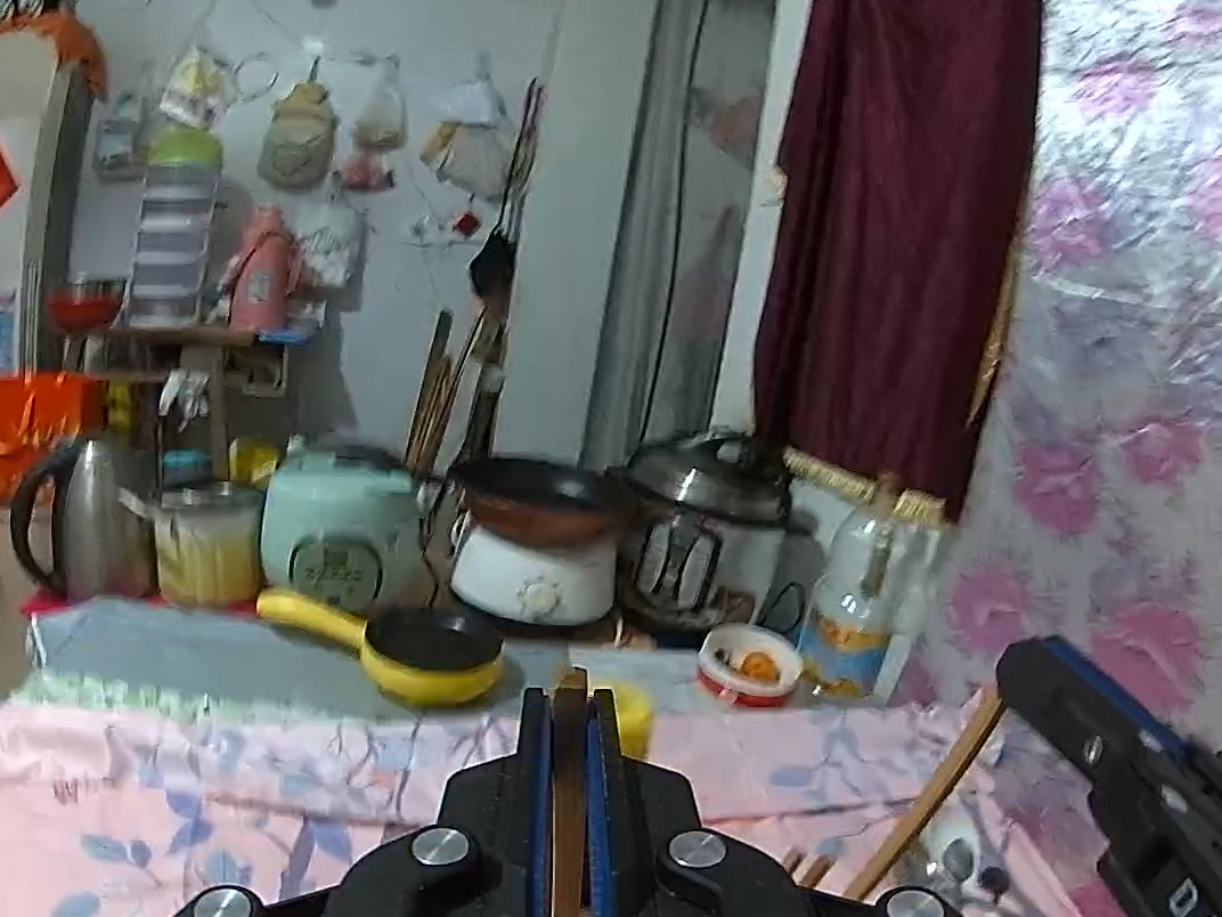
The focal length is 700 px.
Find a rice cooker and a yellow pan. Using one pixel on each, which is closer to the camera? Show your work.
Rice cooker: pixel (701, 548), depth ≈ 92.4 cm
Yellow pan: pixel (423, 656), depth ≈ 70.6 cm
Depths: 70.6 < 92.4
Answer: yellow pan
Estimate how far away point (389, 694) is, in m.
0.69
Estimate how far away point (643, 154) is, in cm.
206.1
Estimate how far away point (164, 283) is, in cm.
170.8
